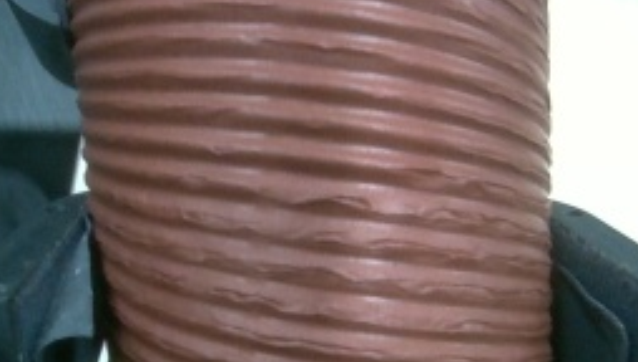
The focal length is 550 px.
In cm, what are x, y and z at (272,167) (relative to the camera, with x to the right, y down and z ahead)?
(-0.5, -0.2, 6.2)

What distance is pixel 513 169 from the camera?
7.3 centimetres

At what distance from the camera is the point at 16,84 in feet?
3.202

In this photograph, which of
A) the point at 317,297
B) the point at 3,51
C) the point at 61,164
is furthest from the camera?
the point at 3,51

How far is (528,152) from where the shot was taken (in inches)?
2.99

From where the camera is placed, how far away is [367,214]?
0.062 metres

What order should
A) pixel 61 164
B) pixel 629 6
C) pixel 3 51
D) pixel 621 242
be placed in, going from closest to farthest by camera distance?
pixel 621 242
pixel 629 6
pixel 61 164
pixel 3 51

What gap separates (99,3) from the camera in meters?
0.083

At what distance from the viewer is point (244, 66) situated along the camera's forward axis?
0.062 metres

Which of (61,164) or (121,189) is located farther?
(61,164)

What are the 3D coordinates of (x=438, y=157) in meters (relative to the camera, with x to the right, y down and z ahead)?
(0.013, -0.003, 0.065)

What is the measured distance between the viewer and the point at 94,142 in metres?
0.077

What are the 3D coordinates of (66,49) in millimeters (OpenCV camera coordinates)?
(-45, -24, 93)

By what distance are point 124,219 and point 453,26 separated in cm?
4.7

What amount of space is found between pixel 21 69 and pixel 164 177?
3.593 ft

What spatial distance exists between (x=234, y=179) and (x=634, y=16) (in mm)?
311

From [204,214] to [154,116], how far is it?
19mm

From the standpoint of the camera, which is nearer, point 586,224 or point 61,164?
point 586,224

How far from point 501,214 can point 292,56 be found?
1.30 inches

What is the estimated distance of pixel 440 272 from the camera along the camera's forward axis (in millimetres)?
65

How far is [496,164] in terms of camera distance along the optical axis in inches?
2.77

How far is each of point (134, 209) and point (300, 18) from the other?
0.103 ft

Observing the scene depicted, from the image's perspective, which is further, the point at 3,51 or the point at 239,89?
the point at 3,51
